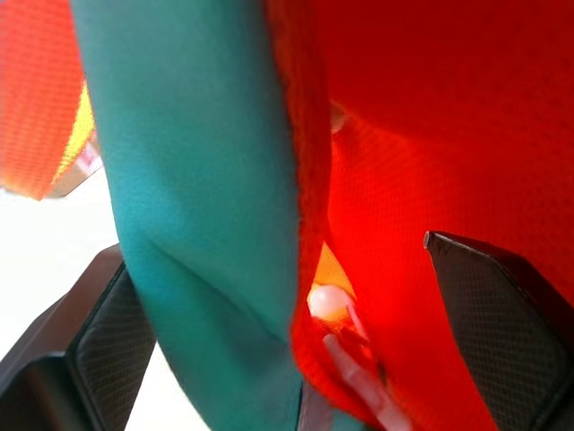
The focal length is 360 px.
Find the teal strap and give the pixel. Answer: (196, 224)
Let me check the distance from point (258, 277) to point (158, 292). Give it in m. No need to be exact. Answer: About 0.02 meters, straight-line.
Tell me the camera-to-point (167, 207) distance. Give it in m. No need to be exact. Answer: About 0.07 meters.
